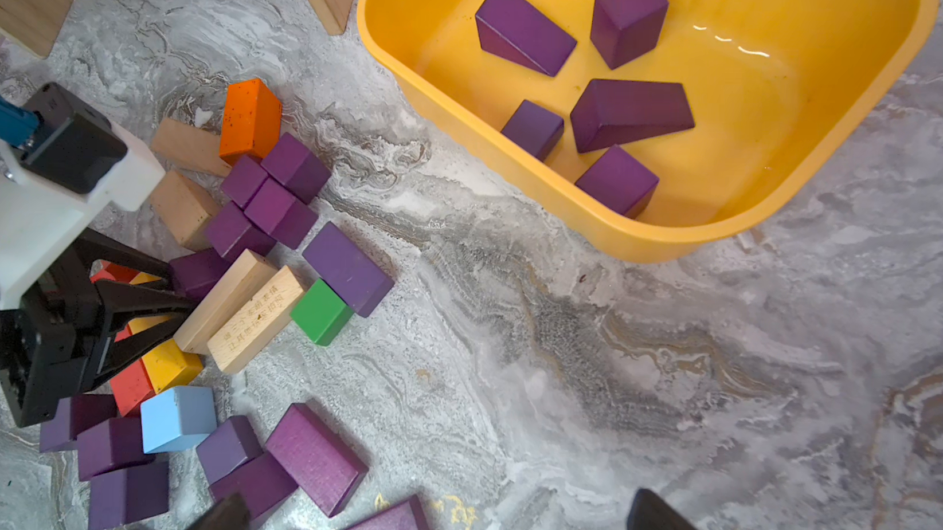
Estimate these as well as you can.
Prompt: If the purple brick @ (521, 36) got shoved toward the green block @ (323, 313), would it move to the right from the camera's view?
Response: no

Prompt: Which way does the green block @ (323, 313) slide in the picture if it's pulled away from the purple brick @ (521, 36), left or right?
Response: left

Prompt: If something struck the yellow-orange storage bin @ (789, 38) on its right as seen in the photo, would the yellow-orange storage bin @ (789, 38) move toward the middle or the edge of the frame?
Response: the middle

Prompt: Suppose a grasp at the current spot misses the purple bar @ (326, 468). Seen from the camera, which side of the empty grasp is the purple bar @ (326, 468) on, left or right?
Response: left

